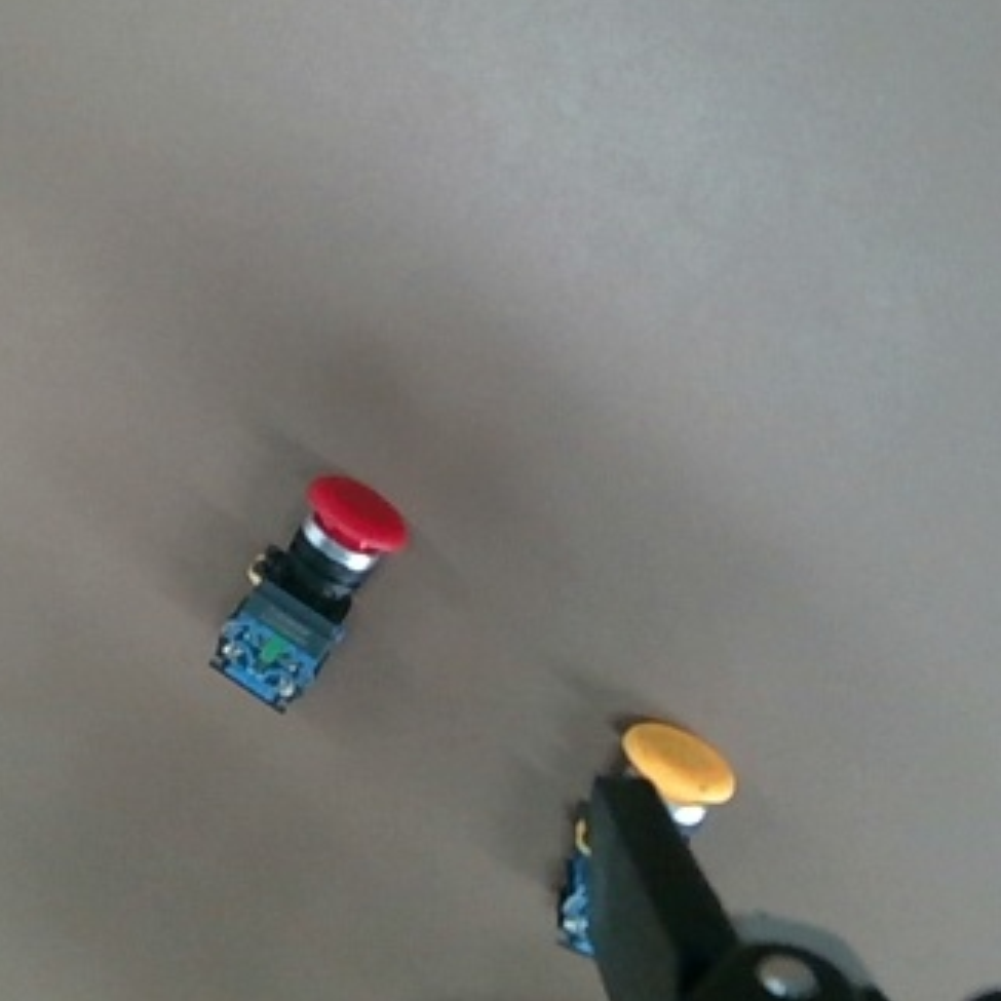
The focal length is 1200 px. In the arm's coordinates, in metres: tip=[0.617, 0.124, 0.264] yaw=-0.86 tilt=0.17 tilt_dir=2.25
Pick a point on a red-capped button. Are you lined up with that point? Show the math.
Red-capped button: at (346, 506)
Where the gripper would land: (418, 456)
Error right in the picture ~ -0.024 m
Error up in the picture ~ -0.014 m
Picture right, in the arm's axes = (cos(yaw), sin(yaw)) = (cos(-0.86), sin(-0.86)) = (0.652, -0.758)
Picture up, in the arm's axes = (-sin(yaw), cos(yaw)) = (0.758, 0.652)
Move = error right * picture right + error up * picture up = -0.024 * (0.652, -0.758) + (-0.014) * (0.758, 0.652) = (-0.026, 0.009) m
Target = tip + move = (0.617, 0.124) + (-0.026, 0.009) = (0.591, 0.133) m
Length of the move = sqrt((-0.026)**2 + 0.009**2) = 0.028 m
Lined up (within 0.02 m)? 0.028 >= 0.02, so no
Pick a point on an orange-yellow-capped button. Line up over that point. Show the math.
Orange-yellow-capped button: at (688, 774)
Where the gripper would land: (418, 456)
Error right in the picture ~ 0.093 m
Error up in the picture ~ -0.101 m
Picture right, in the arm's axes = (cos(yaw), sin(yaw)) = (cos(-0.86), sin(-0.86)) = (0.652, -0.758)
Picture up, in the arm's axes = (-sin(yaw), cos(yaw)) = (0.758, 0.652)
Move = error right * picture right + error up * picture up = 0.093 * (0.652, -0.758) + (-0.101) * (0.758, 0.652) = (-0.016, -0.136) m
Target = tip + move = (0.617, 0.124) + (-0.016, -0.136) = (0.601, -0.012) m
Length of the move = sqrt((-0.016)**2 + (-0.136)**2) = 0.137 m
Lined up to begin with (within 0.02 m)? 0.137 >= 0.02, so no
